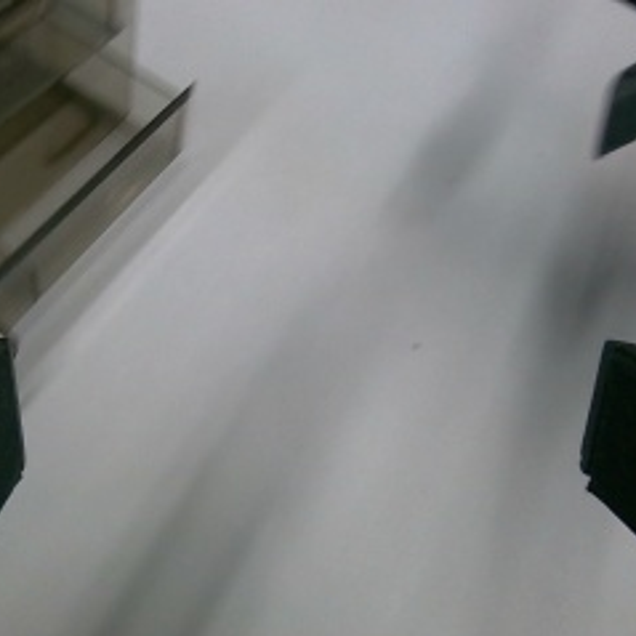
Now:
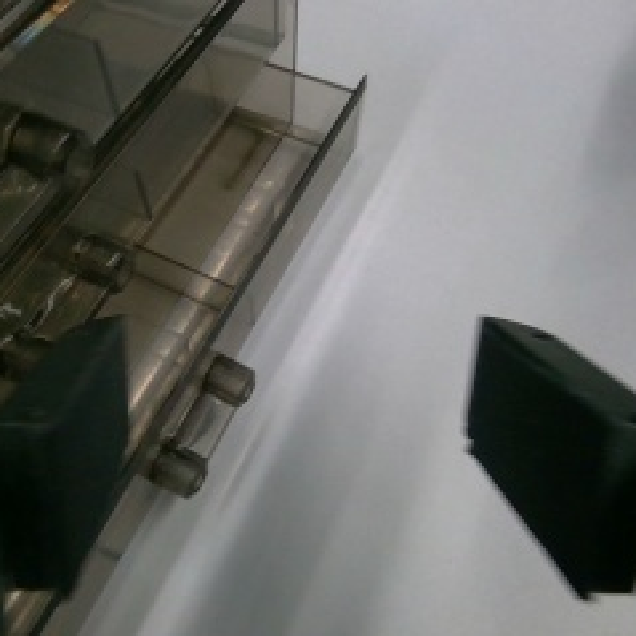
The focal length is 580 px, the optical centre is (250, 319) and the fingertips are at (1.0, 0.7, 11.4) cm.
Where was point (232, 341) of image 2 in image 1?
[8, 310]
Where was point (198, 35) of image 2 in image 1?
[11, 2]
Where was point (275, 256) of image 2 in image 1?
[65, 235]
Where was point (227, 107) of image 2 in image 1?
[49, 80]
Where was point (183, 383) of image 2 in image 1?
out of view
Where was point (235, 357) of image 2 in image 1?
[10, 328]
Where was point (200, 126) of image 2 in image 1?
[15, 92]
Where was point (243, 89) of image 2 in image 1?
[72, 67]
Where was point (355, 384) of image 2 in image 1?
[125, 376]
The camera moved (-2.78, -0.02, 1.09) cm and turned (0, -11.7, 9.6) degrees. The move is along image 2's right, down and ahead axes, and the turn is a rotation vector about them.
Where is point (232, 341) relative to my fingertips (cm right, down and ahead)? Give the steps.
Match in image 1: (8, 310)
Lens distortion: small
With the camera's turn undone = (8, 310) rotated by (0, 11.7, -9.6) degrees = (139, 339)
Parallax in x = 139 - 232 = -93 px
Pixels from centre = 139 - 250 = -111 px
Depth = (focal length × move right - pixels from centre × move ahead) / parallax = (580 × (-2.78) - (-111) × 1.09) / (-93) = (-1612.4 - (-120.99)) / (-93) = -1491.41 / (-93) = 16.0 cm
Right of the camera = (x - centre x) × depth / focal length = (232 - 250) × 16.0 / 580 = -0.5 cm
Down from the camera = (y - centre y) × depth / focal length = (341 - 319) × 16.0 / 580 = 0.6 cm
From the fingertips = (right, down, depth) - fingertips = (-0.5, 0.6, 16.0) - (1.0, 0.7, 11.4) = (-1.5, -0.1, 4.6) cm
Between the fingers? no
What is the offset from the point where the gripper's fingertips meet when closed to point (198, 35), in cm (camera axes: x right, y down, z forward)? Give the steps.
Match in image 1: (11, 2)
Lens distortion: small
With the camera's turn undone = (11, 2) rotated by (0, 11.7, -9.6) degrees = (95, 55)
Parallax in x = 95 - 198 = -103 px
Pixels from centre = 95 - 250 = -155 px
Depth = (focal length × move right - pixels from centre × move ahead) / parallax = (580 × (-2.78) - (-155) × 1.09) / (-103) = (-1612.4 - (-168.95)) / (-103) = -1443.45 / (-103) = 14.0 cm
Right of the camera = (x - centre x) × depth / focal length = (198 - 250) × 14.0 / 580 = -1.3 cm
Down from the camera = (y - centre y) × depth / focal length = (35 - 319) × 14.0 / 580 = -6.9 cm
From the fingertips = (right, down, depth) - fingertips = (-1.3, -6.9, 14.0) - (1.0, 0.7, 11.4) = (-2.3, -7.6, 2.6) cm
Between the fingers? no
